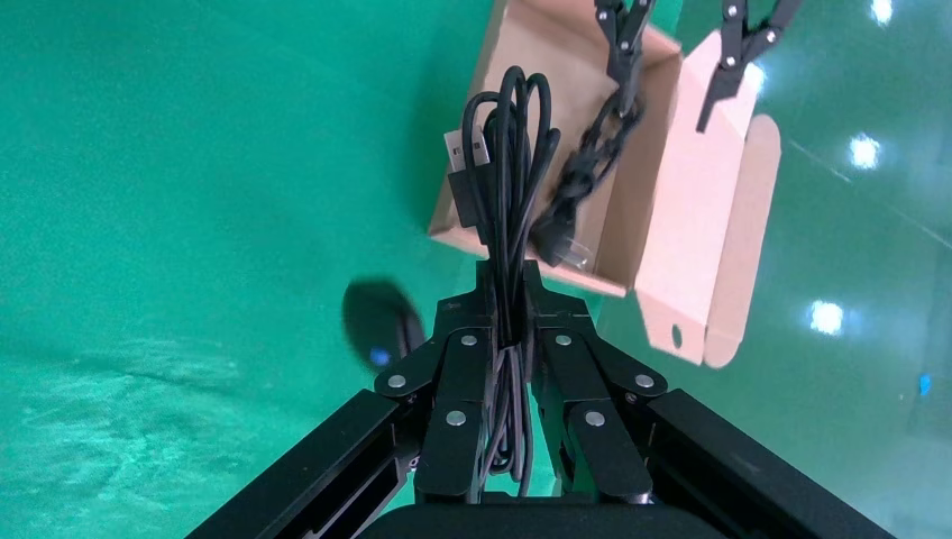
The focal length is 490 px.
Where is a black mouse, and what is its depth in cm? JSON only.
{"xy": [382, 319], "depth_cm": 38.2}
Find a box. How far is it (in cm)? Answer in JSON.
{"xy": [673, 218], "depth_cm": 49.7}
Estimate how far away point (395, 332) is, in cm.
38.6
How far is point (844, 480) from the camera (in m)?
0.636
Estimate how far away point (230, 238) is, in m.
0.337
